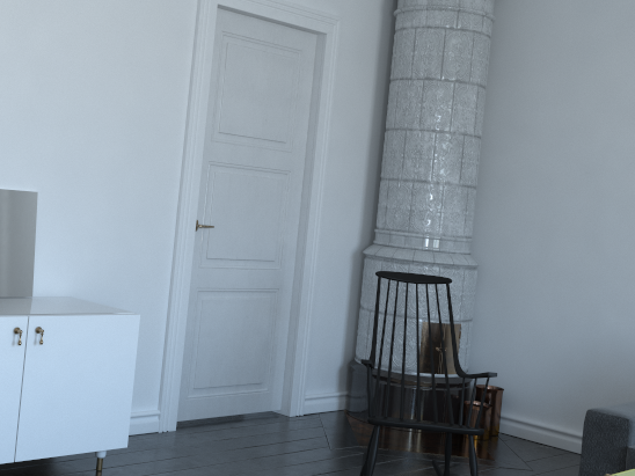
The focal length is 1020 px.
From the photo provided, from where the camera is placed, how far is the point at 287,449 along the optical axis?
17.9 feet

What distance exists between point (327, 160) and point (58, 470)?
263cm

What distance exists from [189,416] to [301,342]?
0.90m

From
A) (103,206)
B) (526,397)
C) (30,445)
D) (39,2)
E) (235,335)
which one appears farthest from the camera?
(526,397)

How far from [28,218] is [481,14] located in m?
3.12

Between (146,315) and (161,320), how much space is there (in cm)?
11

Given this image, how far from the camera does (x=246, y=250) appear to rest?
19.6ft

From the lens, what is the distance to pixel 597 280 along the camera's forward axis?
6.20 metres

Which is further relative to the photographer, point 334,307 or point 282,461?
point 334,307

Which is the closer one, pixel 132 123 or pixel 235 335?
pixel 132 123

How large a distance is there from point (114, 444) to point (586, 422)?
7.22 ft

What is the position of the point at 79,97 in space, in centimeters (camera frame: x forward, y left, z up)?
(492, 117, 69)

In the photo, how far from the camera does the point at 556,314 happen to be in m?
6.36

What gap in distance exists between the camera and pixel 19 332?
162 inches

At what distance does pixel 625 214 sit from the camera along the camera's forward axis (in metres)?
6.10

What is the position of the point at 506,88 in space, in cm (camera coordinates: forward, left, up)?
(663, -120, 96)

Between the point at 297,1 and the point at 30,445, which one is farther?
the point at 297,1

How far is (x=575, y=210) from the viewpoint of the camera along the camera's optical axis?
630 centimetres

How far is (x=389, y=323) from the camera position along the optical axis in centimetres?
633

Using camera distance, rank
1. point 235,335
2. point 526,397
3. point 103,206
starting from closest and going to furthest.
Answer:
point 103,206
point 235,335
point 526,397

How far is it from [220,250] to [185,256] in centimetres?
35

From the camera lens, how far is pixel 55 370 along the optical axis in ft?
14.2

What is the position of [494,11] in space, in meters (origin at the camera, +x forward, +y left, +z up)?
(6.71, -1.14, 1.48)
